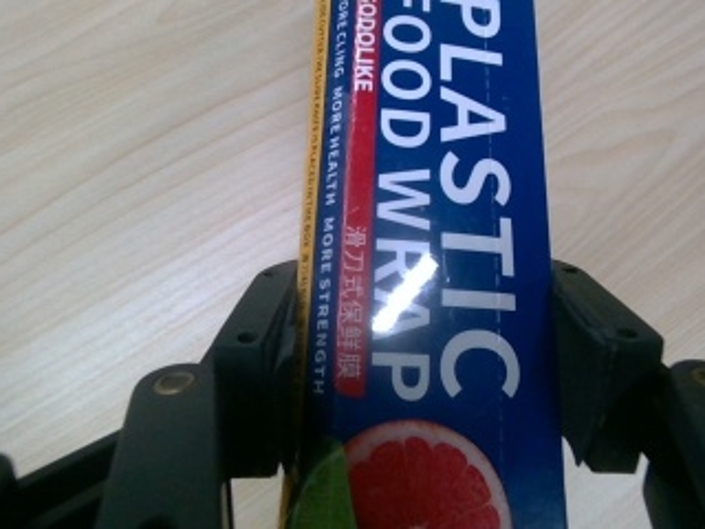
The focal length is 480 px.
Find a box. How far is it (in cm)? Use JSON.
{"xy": [432, 437], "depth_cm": 7.9}
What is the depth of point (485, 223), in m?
0.092
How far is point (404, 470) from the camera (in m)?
0.077
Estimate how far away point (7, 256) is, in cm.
21.1
